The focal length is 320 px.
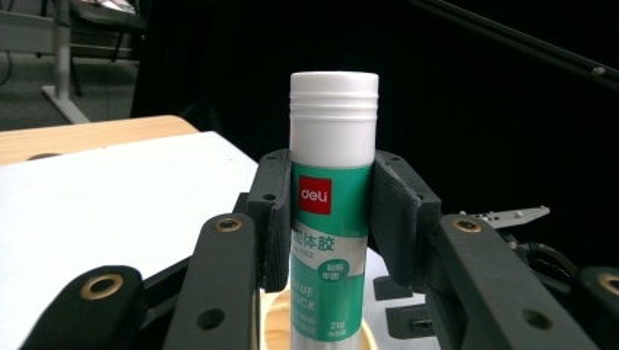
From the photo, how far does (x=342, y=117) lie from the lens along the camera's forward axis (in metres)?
0.08

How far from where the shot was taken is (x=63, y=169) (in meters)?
0.37

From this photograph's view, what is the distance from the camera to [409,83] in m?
0.93

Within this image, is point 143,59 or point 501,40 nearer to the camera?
point 501,40

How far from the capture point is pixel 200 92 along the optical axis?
1.33 m

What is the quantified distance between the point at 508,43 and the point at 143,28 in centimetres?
174.0

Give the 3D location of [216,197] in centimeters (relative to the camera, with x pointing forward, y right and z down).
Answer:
(43.6, -12.8, 3.1)

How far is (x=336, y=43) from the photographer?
1.02m

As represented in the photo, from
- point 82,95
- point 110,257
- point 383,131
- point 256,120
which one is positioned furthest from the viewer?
point 82,95

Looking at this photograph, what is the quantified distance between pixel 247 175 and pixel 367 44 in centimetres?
66.9

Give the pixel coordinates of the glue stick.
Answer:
(330, 219)

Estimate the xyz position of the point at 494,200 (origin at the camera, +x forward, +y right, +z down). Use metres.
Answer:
(0.875, 0.512, 0.070)

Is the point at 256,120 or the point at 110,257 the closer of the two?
the point at 110,257

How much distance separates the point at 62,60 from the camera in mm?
1420

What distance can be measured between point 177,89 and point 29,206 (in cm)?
110.6

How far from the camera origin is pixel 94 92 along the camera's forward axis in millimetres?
1728

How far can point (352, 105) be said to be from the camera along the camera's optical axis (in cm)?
8.1

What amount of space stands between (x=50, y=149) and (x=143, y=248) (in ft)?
0.71
